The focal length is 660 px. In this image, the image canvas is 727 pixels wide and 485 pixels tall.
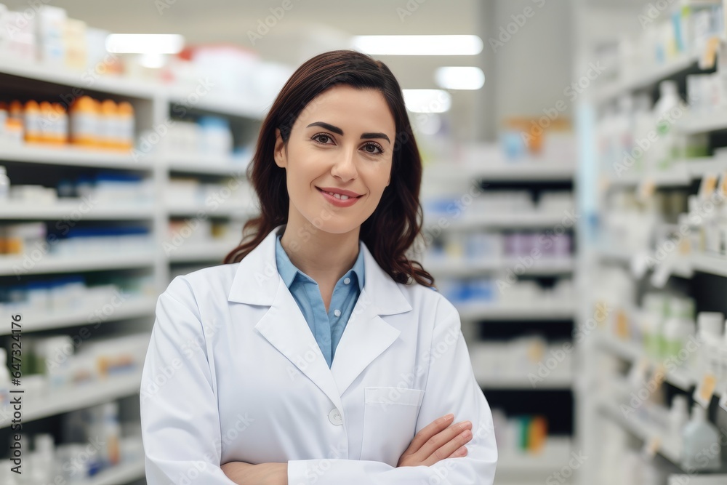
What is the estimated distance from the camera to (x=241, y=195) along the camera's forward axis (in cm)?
485

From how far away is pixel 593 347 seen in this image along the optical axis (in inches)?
179

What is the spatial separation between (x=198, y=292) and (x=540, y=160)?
13.6ft

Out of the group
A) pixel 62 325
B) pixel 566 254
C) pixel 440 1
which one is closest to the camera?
pixel 62 325

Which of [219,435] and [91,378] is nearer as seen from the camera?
[219,435]

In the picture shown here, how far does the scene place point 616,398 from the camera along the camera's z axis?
4.09 meters

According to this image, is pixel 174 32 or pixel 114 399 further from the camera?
pixel 174 32

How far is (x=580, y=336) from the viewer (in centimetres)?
471

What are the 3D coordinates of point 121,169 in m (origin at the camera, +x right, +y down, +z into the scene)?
(-1.47, -0.44, 4.01)

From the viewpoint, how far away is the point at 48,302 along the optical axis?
10.7 ft

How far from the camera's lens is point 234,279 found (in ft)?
5.68

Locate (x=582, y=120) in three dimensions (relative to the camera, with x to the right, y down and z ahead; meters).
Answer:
(1.60, -0.89, 4.84)

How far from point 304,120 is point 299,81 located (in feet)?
0.34

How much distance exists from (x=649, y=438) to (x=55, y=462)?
291cm

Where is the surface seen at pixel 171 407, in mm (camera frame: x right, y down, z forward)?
(-441, 380, 1522)

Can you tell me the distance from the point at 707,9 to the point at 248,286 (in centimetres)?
233

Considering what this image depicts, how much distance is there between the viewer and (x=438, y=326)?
1.80 m

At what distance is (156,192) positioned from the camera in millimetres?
4012

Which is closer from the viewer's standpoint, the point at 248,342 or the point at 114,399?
the point at 248,342

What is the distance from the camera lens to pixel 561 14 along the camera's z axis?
6891 mm

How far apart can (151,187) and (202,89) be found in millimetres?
817

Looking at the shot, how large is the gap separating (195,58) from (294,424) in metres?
3.71

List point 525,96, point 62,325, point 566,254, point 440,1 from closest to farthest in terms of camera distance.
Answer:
1. point 62,325
2. point 566,254
3. point 525,96
4. point 440,1
